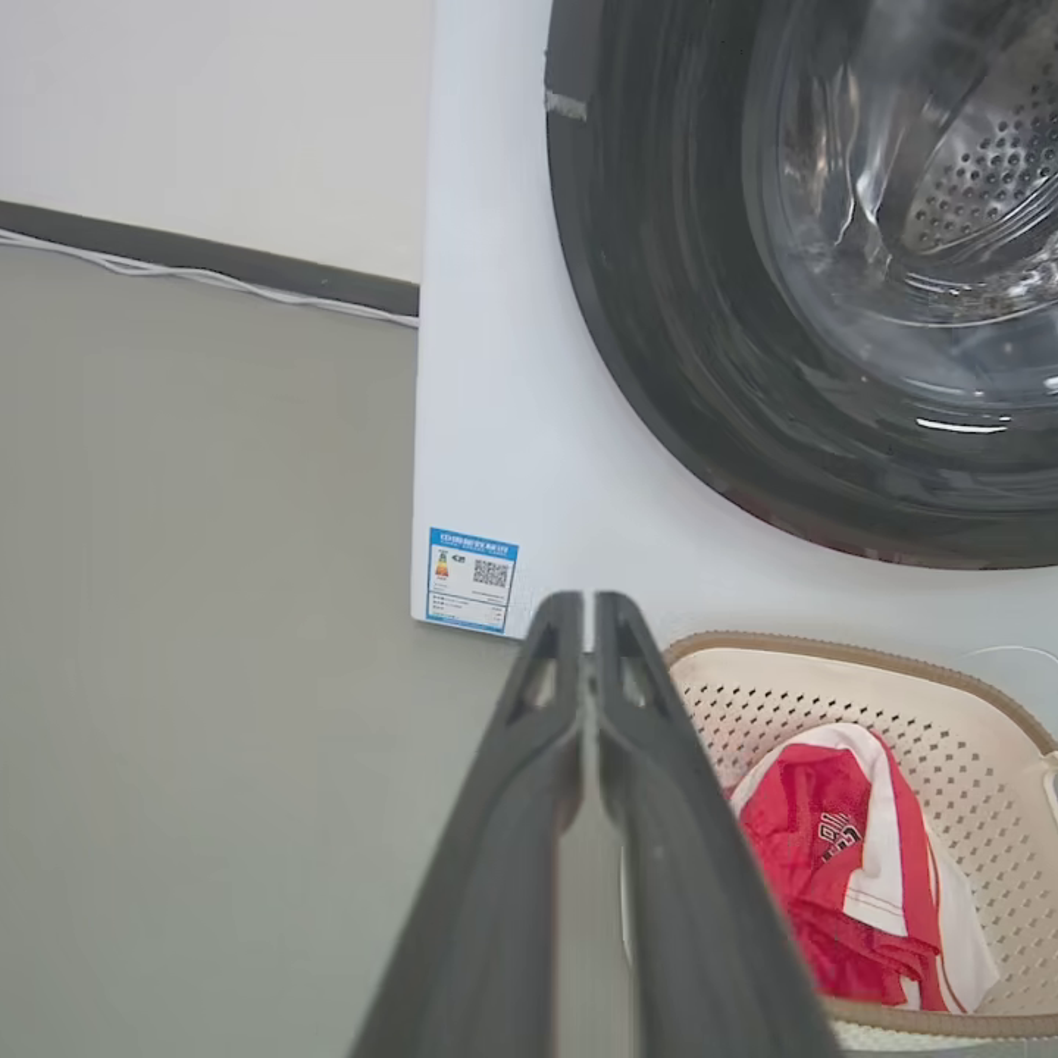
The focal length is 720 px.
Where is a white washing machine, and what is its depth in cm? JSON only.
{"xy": [955, 299], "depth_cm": 42.2}
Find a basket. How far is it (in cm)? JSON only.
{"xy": [766, 685], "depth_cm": 53.1}
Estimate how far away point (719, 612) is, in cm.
59.8
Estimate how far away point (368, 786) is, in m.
0.550
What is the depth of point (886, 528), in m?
0.473
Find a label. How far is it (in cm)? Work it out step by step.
Pixel: (472, 560)
Edges: (427, 574), (510, 588)
Apparent span = sqrt((510 - 427)^2 + (588 - 574)^2) = 84 px
Physical span ≈ 7.1 cm
Depth = focal length * physical span / apparent span = 720 * 7.1 / 84 = 60.9 cm
